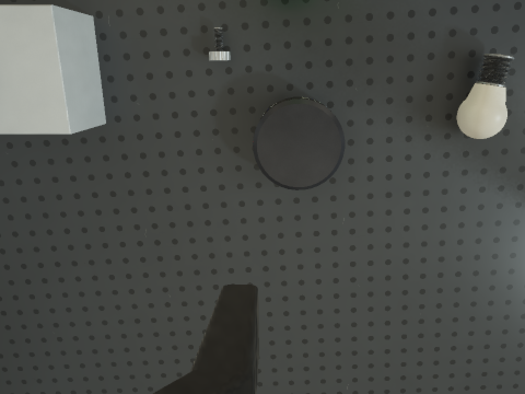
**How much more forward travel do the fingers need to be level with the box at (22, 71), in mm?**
260 mm

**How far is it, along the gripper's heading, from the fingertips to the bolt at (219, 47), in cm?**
31.6 cm

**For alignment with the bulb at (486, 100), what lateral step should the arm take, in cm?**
15.4 cm right

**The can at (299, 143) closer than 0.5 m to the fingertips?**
yep

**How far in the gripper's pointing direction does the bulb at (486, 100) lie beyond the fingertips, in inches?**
11.3 in

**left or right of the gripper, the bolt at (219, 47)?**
left

